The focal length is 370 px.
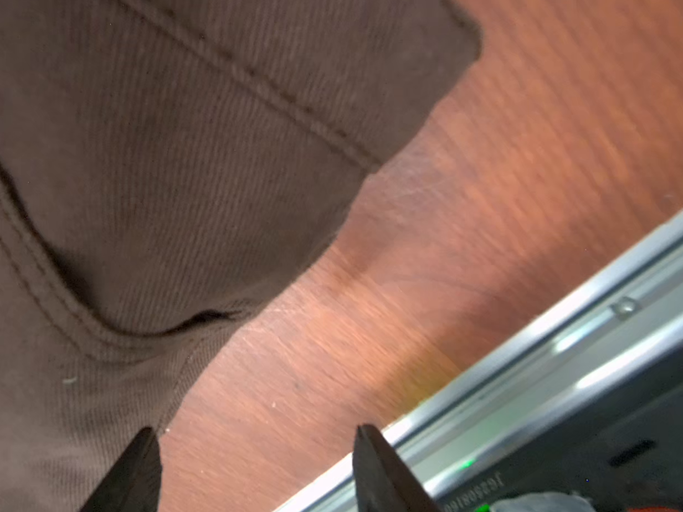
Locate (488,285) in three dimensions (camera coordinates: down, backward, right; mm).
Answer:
(9, -136, 46)

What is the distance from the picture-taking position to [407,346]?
14.2cm

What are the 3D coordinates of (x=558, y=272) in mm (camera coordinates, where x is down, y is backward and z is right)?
(4, -137, 66)

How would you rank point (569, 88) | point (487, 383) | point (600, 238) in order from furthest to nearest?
1. point (487, 383)
2. point (600, 238)
3. point (569, 88)

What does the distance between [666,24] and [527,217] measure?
5.2 cm

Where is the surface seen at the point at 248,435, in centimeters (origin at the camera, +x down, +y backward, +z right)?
(6.9, -15.3, -3.9)

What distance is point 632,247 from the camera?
13.7cm

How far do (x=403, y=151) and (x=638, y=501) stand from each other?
165mm

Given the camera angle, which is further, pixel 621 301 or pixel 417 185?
pixel 621 301

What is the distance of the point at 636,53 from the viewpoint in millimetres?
111

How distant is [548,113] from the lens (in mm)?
114

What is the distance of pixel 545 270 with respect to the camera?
136 mm

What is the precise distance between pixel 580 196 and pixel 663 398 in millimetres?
78

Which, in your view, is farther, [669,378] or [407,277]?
[669,378]

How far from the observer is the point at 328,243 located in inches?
4.66

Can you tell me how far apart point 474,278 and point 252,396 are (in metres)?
0.089

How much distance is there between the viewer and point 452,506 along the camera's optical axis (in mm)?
164

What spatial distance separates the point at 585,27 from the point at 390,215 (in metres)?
0.063

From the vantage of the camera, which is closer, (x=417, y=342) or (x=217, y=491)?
(x=417, y=342)

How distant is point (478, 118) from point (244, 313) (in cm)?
8.7

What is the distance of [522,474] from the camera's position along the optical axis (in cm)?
15.7

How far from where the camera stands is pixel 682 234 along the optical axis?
140 millimetres

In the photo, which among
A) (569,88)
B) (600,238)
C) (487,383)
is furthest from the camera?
(487,383)
